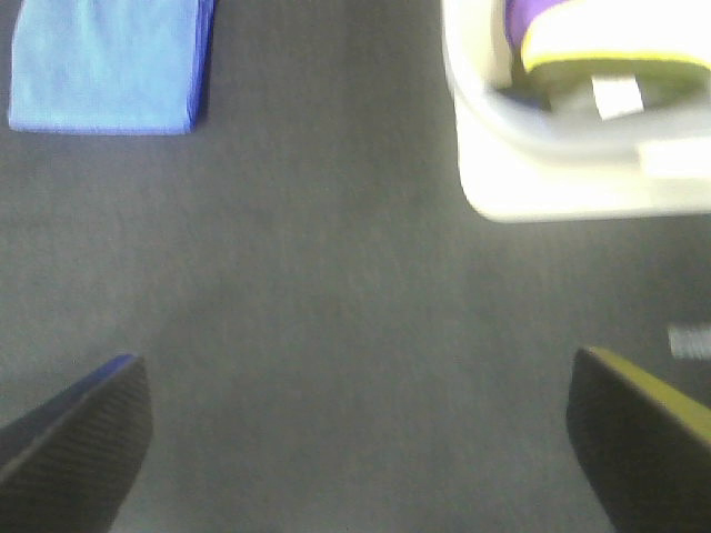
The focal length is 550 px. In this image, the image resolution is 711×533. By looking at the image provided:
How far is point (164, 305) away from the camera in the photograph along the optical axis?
1.515ft

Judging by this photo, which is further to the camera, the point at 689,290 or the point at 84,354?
the point at 84,354

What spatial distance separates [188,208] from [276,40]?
0.539 feet

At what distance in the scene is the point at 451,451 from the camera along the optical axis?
40.6 cm

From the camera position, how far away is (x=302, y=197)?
45.7 centimetres

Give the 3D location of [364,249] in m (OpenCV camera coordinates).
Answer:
(0.007, 0.001, 0.441)

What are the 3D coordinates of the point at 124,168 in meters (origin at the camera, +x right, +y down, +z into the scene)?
(-0.202, -0.069, 0.489)

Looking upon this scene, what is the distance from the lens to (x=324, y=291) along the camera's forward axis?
0.44m

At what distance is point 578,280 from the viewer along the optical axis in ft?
1.34

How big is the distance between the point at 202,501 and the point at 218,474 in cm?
2.3

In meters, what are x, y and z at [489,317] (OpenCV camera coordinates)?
(0.100, 0.052, 0.416)

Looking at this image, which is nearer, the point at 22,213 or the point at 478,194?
the point at 478,194

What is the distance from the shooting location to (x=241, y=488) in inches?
16.81

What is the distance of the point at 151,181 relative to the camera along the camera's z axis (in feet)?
1.58

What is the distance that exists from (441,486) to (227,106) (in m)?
0.35

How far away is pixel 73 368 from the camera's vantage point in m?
0.47

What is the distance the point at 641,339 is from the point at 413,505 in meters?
0.20

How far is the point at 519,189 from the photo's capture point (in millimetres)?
422

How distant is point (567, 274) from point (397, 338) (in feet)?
0.44

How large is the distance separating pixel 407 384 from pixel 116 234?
277mm
